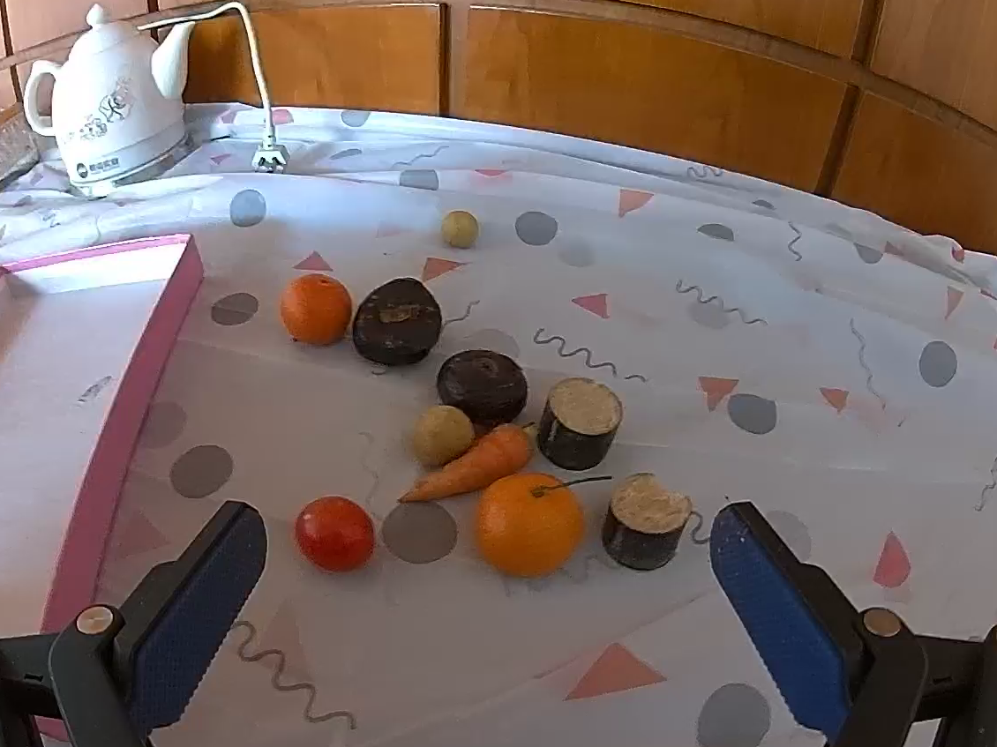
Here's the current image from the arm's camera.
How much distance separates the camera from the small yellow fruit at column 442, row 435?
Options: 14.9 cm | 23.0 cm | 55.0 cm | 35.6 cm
23.0 cm

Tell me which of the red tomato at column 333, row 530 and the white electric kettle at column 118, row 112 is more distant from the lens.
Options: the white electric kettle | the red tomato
the white electric kettle

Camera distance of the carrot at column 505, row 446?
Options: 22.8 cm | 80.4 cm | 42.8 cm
22.8 cm

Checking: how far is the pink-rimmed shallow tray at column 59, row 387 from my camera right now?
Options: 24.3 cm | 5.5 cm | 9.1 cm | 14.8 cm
24.3 cm

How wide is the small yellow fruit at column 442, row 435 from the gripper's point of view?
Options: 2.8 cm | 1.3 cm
2.8 cm

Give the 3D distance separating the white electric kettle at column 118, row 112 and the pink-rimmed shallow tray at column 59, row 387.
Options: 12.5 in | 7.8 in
12.5 in

